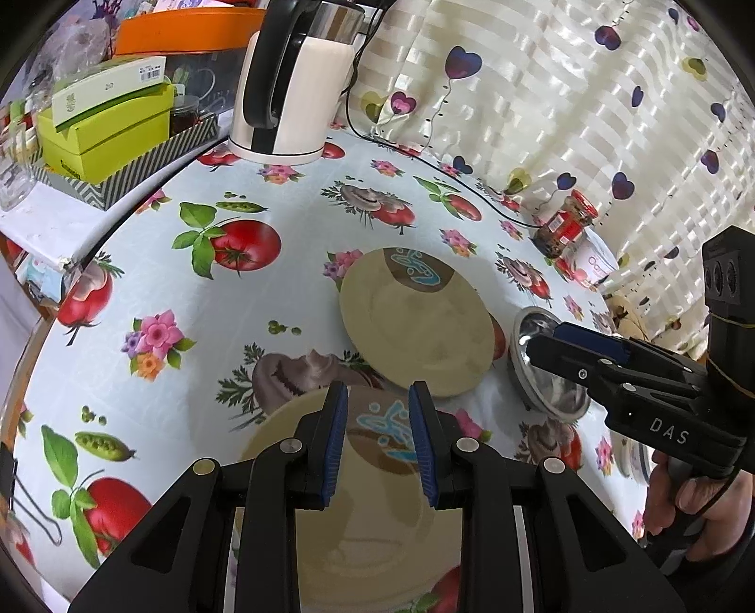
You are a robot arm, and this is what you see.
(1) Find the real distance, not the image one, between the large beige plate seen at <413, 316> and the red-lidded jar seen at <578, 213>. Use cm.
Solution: About 38.8 cm apart.
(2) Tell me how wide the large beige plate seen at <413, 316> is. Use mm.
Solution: 147 mm wide.
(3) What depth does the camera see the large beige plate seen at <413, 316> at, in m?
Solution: It's 0.257 m away.
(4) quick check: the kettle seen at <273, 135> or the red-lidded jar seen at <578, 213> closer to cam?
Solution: The kettle is closest.
